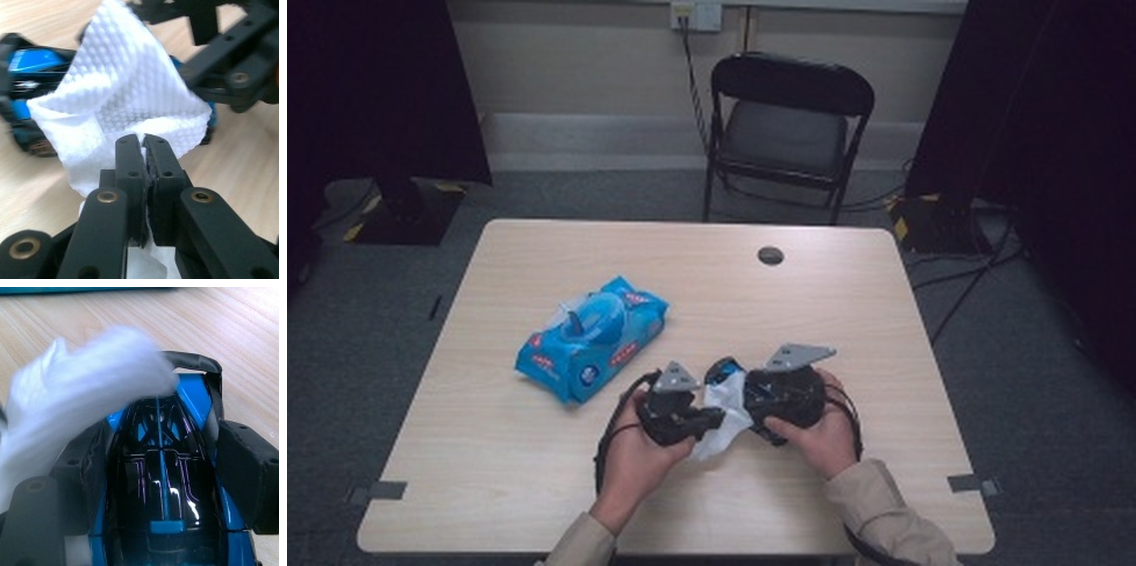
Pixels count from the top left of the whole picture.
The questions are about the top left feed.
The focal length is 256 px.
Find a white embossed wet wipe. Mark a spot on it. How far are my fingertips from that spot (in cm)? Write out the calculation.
Where the fingertips would meet: at (138, 154), depth ≈ 11.2 cm
White embossed wet wipe: at (125, 99), depth ≈ 10.1 cm
Forward = object depth - fingertip depth = 10.1 - 11.2 = -1.1 cm
Right of the fingertips ≈ -0.6 cm
Down from the fingertips ≈ -2.3 cm
Total distance = √(forward² + right² + down²) = √((-1.1)² + (-0.6)² + (-2.3)²) = 2.6 cm
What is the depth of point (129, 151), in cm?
7.9
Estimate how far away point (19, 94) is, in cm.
13.3
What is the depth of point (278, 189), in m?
0.18
